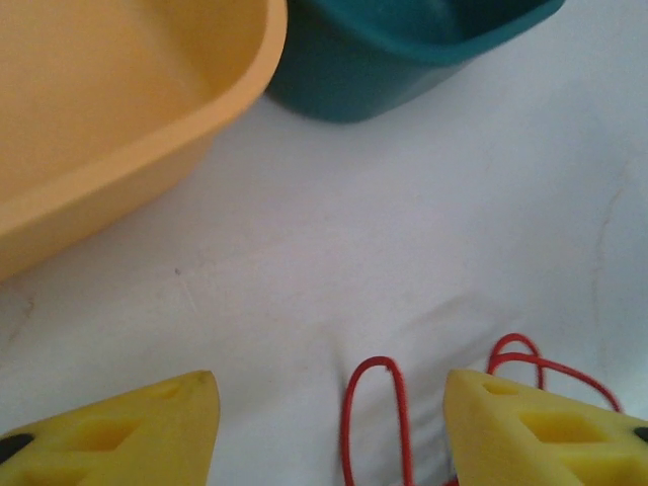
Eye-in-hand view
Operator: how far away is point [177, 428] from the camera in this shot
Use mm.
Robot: 72
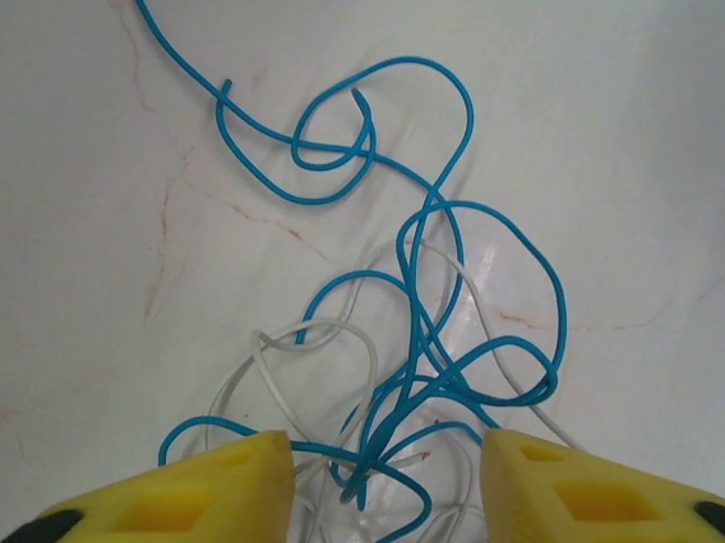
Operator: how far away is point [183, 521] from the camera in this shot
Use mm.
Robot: 74
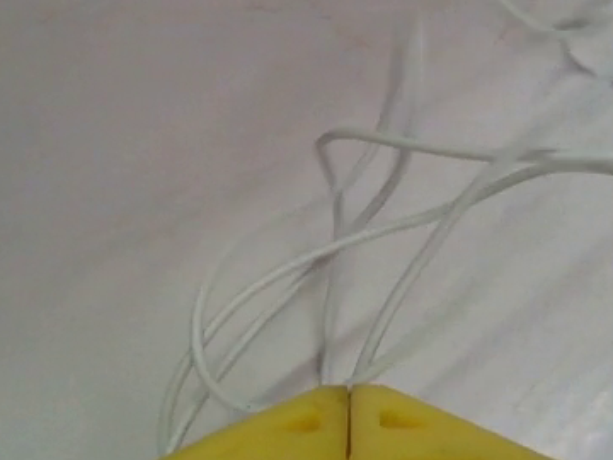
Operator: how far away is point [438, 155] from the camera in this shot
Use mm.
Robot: 156
